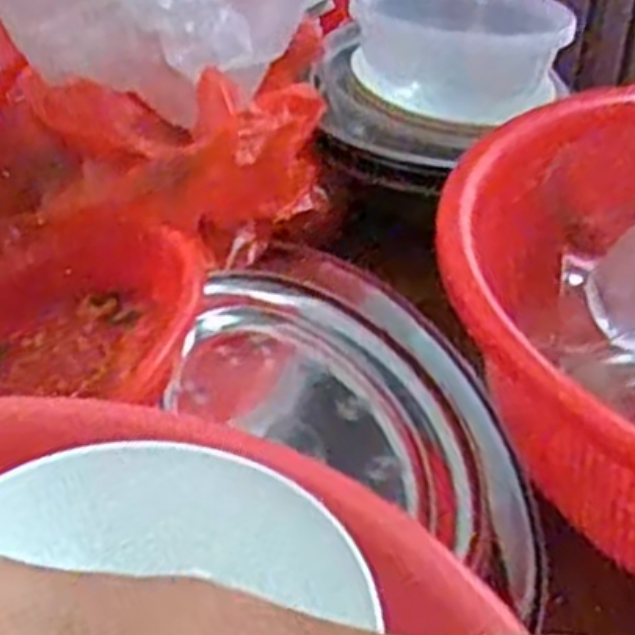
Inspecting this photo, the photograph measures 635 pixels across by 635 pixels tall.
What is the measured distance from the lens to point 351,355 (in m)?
0.484

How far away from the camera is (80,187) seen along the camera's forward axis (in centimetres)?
52.0

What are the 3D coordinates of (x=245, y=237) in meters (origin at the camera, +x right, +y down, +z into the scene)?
(-0.035, -0.039, 0.546)

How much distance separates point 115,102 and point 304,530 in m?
0.292

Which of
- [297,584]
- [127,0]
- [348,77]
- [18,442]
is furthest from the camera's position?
[348,77]

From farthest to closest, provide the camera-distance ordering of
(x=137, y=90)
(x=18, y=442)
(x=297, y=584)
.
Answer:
(x=137, y=90) → (x=18, y=442) → (x=297, y=584)

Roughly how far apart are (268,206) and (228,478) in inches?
11.13

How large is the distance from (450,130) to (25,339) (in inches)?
9.60

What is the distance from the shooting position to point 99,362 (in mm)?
461

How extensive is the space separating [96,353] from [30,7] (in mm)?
174

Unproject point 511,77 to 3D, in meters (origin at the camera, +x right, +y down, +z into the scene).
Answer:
(0.104, -0.129, 0.607)

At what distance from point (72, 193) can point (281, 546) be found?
283 mm

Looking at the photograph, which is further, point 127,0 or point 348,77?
point 348,77

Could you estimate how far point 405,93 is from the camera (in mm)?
627

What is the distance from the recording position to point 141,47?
542mm

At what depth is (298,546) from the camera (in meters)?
0.284

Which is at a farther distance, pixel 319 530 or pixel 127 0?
pixel 127 0

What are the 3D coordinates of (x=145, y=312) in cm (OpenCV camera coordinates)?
(-7.1, -0.2, 46.9)

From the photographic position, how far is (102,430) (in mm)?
359

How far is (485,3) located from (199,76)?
19.9cm

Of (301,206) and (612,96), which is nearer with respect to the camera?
(612,96)

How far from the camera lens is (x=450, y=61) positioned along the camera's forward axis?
24.39 inches

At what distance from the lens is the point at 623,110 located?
0.499 meters
